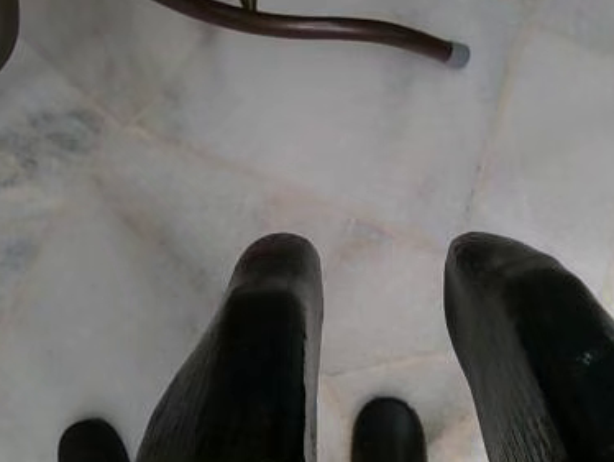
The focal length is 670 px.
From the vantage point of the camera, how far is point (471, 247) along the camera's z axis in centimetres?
9.4

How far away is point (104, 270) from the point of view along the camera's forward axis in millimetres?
713

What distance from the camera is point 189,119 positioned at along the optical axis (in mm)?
730

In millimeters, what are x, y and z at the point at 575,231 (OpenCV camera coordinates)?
(265, 0, 653)

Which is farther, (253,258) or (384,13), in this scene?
(384,13)

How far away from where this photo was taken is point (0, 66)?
24.44 inches

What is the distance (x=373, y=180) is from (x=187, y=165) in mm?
201

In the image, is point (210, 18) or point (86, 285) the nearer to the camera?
point (210, 18)

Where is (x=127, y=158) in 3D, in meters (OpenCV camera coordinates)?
(-0.198, -0.079, 0.732)

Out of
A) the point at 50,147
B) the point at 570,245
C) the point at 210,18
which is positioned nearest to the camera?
the point at 210,18

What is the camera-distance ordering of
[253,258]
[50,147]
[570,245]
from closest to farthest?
[253,258] → [570,245] → [50,147]

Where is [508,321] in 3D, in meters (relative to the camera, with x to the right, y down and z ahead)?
(0.022, 0.010, 0.072)

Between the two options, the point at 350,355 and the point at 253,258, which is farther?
the point at 350,355

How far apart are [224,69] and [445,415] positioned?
0.430 m

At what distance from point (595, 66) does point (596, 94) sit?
0.031 metres

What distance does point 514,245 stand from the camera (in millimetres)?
87

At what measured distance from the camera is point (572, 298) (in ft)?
0.235

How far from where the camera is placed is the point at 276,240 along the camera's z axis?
99mm

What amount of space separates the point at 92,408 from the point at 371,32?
18.42 inches

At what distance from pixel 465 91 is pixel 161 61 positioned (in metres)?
0.338

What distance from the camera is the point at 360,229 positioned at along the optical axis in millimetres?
682

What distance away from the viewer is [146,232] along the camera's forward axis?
714mm

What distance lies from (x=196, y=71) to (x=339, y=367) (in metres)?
0.358
